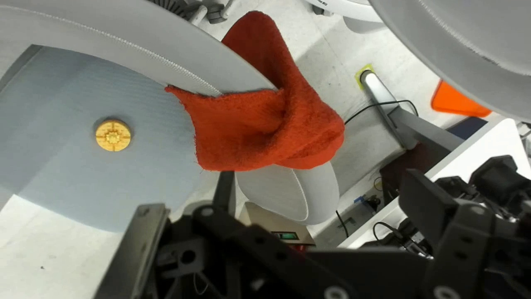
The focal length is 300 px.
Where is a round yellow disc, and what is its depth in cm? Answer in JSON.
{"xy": [113, 135], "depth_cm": 69.3}
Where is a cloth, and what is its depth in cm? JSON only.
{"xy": [265, 124], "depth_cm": 30.6}
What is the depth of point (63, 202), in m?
0.746
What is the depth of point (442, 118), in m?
1.500
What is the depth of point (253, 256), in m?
0.089
